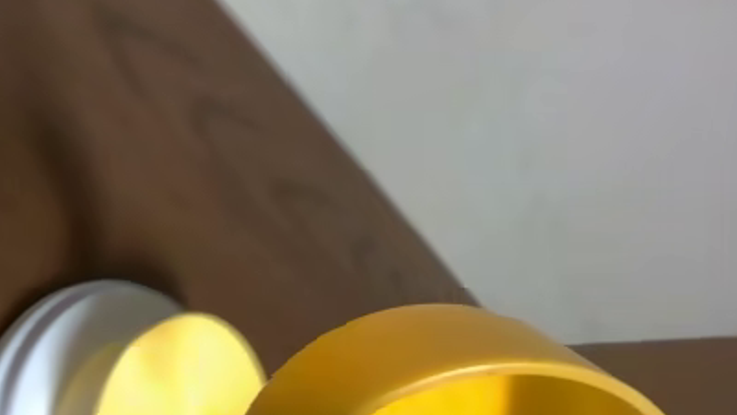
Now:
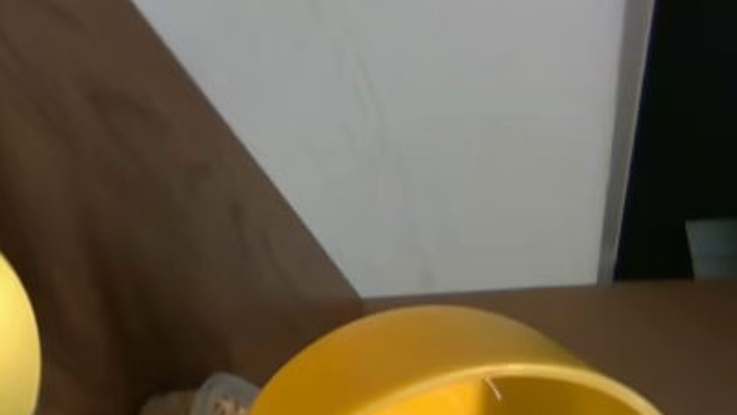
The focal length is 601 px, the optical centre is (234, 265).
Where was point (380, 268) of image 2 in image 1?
[536, 319]
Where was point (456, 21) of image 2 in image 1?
[614, 93]
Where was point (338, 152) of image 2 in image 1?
[492, 213]
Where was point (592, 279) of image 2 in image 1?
out of view
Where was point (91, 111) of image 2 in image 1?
[275, 200]
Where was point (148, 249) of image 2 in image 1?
[322, 316]
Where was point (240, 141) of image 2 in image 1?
[395, 207]
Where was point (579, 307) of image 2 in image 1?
out of view
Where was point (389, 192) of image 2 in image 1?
[546, 248]
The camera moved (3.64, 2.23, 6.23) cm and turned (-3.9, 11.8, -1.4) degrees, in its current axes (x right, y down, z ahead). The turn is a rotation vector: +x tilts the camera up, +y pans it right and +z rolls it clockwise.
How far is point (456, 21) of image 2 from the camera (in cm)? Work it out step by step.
Same point in image 1: (614, 93)
Lens distortion: small
Without the rotation = (614, 93) rotated by (3.9, -11.8, 1.4) degrees = (468, 75)
Parallax in y = 75 - 21 = 54 px
Pixels from centre = 75 - 265 = -190 px
Depth = (focal length * move down - pixels from centre * move ahead) / parallax = (601 * 2.23 - (-190) * 6.23) / 54 = (1340.23 - (-1183.7)) / 54 = 2523.93 / 54 = 46.7 cm
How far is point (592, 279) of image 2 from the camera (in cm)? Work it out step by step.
Same point in image 1: out of view, so can't triangulate
Depth by eye ~ 84.9 cm
